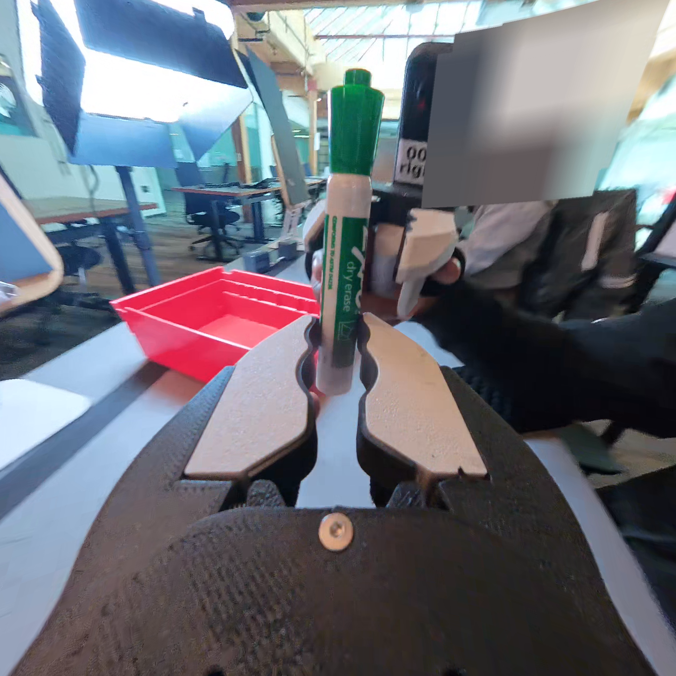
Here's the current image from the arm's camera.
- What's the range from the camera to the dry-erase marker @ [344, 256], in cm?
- 10.7 centimeters
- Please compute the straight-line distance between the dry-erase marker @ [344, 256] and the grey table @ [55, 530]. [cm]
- 35.1 centimeters
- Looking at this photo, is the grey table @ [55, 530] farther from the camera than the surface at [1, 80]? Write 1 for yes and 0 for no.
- 0
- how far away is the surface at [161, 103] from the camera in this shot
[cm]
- 48.4 centimeters
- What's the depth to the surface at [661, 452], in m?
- 1.297 meters
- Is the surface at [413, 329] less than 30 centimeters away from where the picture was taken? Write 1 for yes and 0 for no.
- 0
